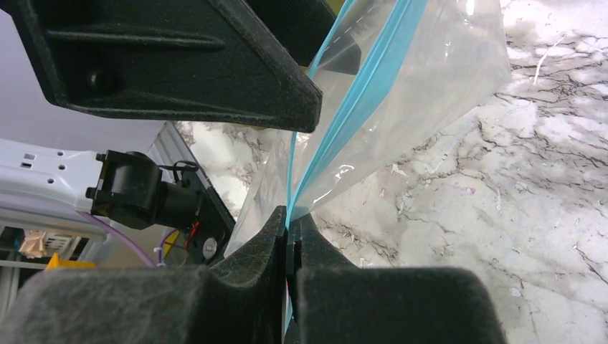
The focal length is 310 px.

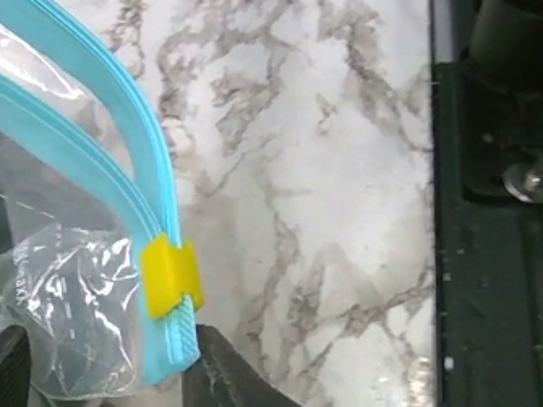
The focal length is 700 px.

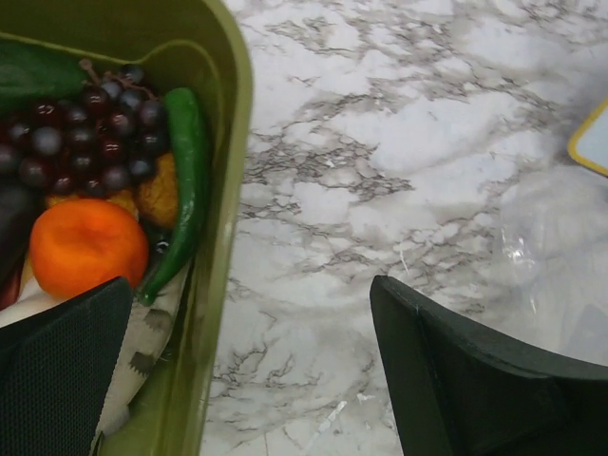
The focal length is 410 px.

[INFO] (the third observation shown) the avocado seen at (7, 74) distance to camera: 26.5 cm
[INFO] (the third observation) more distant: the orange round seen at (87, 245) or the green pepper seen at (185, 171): the green pepper
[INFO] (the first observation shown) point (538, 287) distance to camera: 19.9 cm
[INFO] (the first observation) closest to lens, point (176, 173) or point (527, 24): point (527, 24)
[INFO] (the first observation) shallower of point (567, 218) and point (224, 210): point (567, 218)
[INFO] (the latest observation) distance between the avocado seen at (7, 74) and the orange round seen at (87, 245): 13.9 cm
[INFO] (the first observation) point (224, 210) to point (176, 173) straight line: 15.6 cm
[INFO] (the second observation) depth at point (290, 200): 40.1 cm
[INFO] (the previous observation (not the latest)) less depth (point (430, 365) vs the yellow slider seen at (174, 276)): the yellow slider seen at (174, 276)
